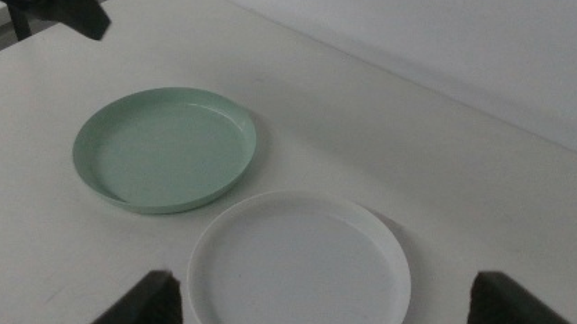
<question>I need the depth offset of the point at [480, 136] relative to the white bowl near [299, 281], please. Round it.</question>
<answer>Just about 14 centimeters.</answer>
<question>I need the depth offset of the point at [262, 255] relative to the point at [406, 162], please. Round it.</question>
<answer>Just about -9 centimeters.</answer>
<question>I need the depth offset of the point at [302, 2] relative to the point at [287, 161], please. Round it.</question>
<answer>Just about 15 centimeters.</answer>
